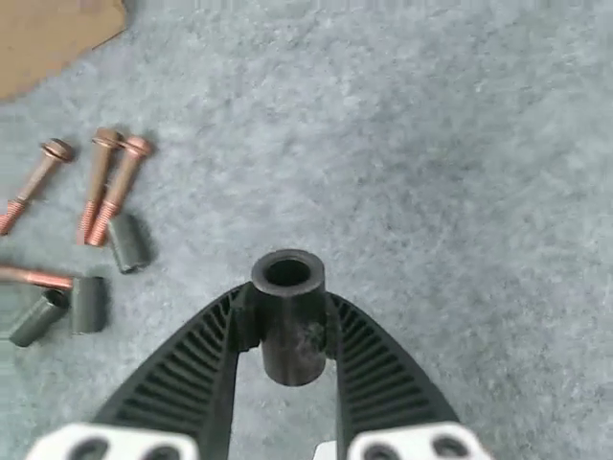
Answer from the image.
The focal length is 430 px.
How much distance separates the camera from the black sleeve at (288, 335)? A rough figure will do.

Approximately 12 cm.

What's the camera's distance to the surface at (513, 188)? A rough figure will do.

Approximately 25 cm.

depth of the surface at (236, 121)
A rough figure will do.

Approximately 28 cm.

